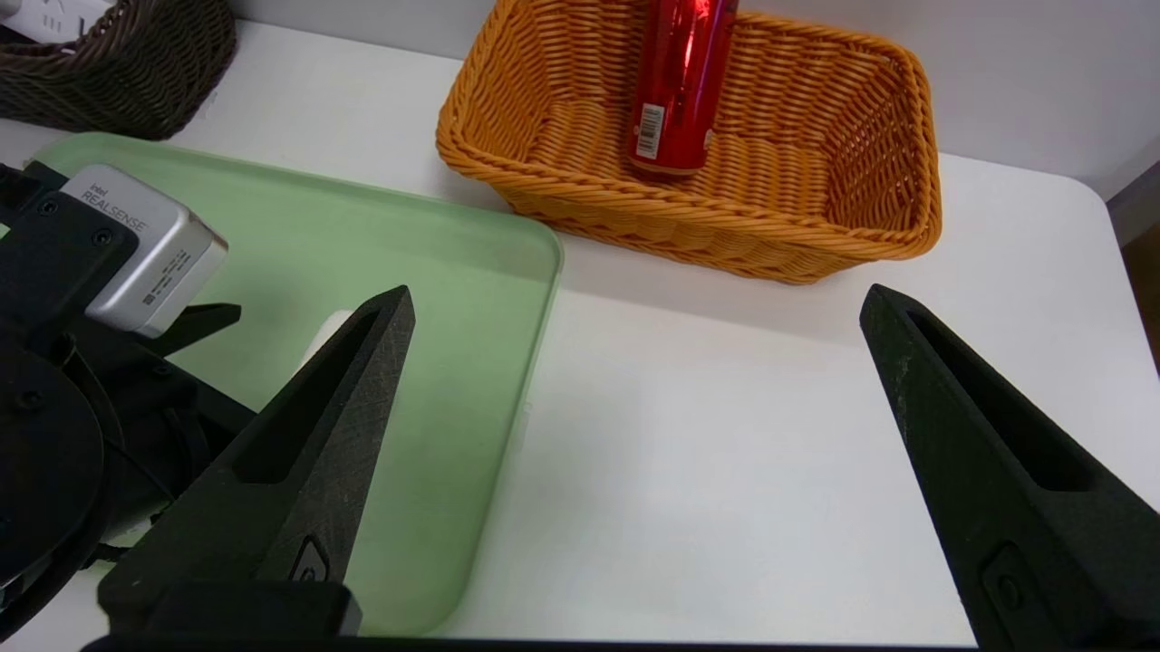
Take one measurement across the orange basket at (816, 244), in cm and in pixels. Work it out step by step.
Physical size ≈ 29.8 cm
Opposite edges: (461, 68), (940, 189)
Apparent size = sqrt((940 - 461)^2 + (189 - 68)^2) = 494 px
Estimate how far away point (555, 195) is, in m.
0.331
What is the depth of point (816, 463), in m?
0.346
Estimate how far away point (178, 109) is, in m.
0.438
